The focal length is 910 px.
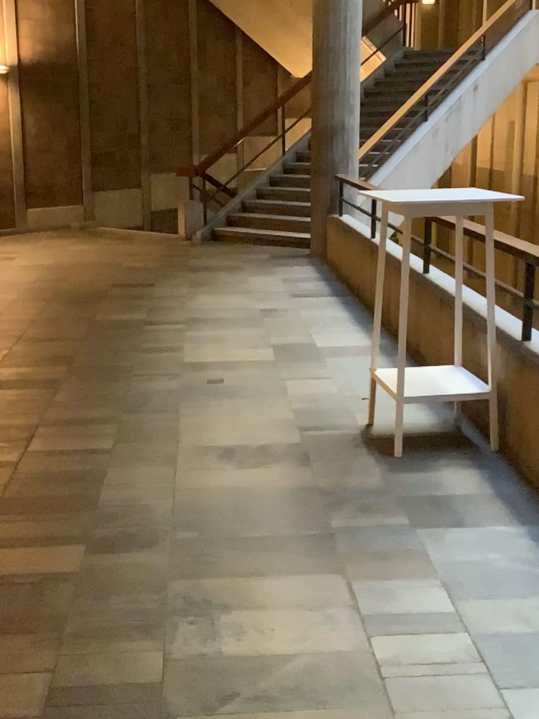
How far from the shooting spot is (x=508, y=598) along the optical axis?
9.86 ft

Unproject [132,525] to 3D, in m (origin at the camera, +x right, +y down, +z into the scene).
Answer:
(-0.52, 0.62, 3.50)

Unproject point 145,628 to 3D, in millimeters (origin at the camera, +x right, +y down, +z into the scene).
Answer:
(-374, 805, 2829)

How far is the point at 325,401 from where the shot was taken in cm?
491

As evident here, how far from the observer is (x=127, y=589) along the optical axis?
305 centimetres

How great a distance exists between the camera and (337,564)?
127 inches

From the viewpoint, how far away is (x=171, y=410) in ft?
15.6

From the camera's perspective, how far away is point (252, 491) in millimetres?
3807

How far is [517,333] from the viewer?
4174mm

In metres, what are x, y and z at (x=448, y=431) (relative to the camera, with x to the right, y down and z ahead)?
(0.87, 0.35, 4.45)

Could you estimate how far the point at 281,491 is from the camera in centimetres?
381

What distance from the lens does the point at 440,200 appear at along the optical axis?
13.0 feet
